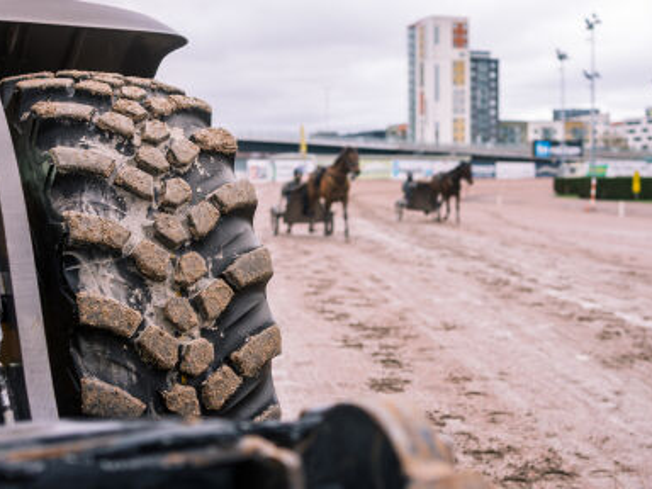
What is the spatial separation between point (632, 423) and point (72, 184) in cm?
340

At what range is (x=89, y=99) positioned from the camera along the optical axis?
8.14 ft

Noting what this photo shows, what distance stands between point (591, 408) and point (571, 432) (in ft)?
1.67

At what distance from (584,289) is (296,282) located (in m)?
3.42

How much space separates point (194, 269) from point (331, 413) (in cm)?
136

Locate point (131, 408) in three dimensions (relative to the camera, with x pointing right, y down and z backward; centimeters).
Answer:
(-46, 38, -211)

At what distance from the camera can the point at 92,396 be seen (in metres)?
2.08

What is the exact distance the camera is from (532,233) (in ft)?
60.3

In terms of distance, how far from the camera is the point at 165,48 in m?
3.32

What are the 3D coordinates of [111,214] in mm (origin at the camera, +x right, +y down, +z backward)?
(-540, -75, -2263)

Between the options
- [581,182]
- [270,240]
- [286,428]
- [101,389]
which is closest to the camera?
[286,428]

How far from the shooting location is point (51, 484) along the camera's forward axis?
0.88 m

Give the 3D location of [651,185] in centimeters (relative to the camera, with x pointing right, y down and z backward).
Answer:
(1405, -253, -3801)

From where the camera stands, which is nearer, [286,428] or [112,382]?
[286,428]

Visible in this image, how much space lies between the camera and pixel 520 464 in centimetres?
393

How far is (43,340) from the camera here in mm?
2004

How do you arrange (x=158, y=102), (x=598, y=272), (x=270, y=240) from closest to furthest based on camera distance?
(x=158, y=102) < (x=598, y=272) < (x=270, y=240)

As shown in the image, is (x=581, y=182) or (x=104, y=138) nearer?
(x=104, y=138)

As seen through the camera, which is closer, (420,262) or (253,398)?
(253,398)

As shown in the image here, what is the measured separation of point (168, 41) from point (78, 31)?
336 millimetres

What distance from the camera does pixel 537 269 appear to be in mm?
11773

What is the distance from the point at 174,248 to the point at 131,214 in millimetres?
140

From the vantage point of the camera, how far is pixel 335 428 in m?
0.97
